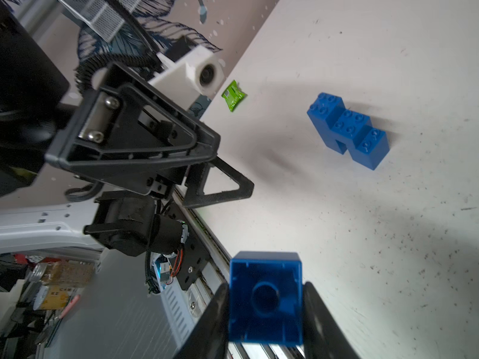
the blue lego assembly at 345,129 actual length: 0.108 m
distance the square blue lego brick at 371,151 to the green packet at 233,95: 0.392 m
